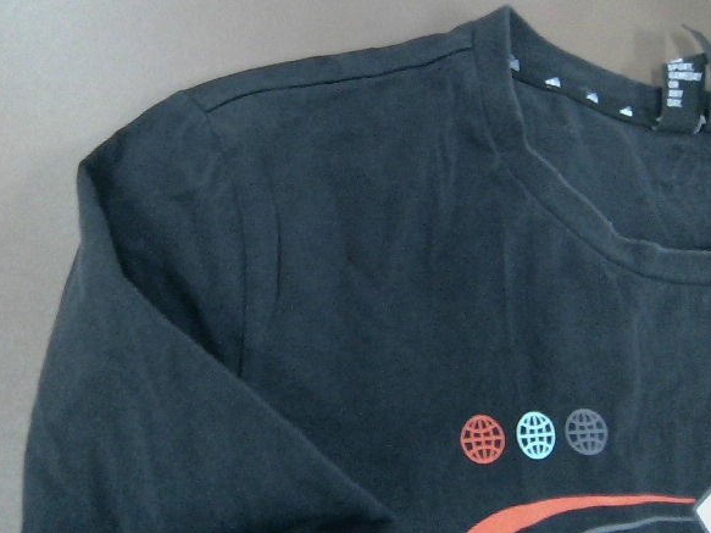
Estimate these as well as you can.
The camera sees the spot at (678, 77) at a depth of 0.27 metres.
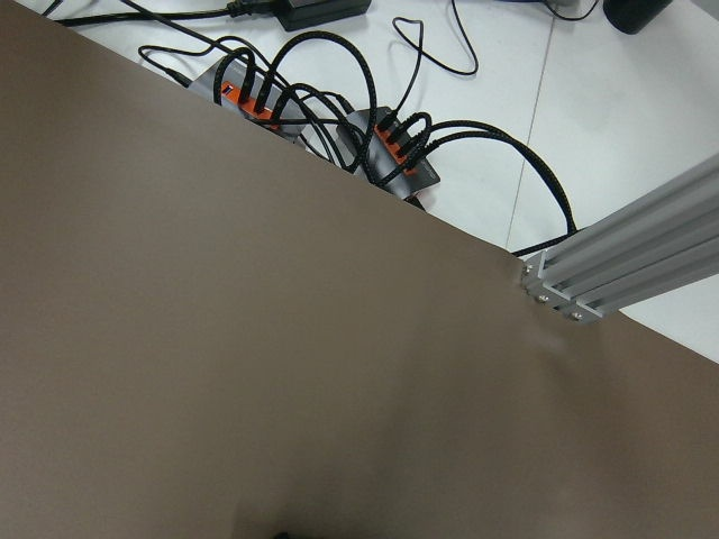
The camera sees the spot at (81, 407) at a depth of 0.28 metres.
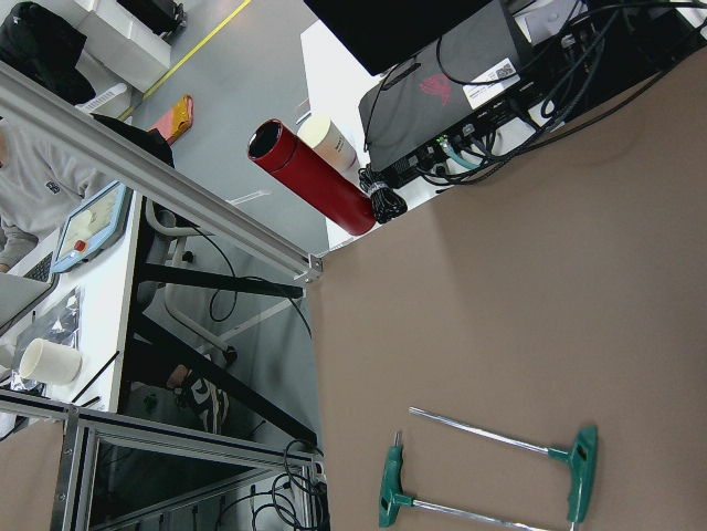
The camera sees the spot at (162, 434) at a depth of 1.08 metres.
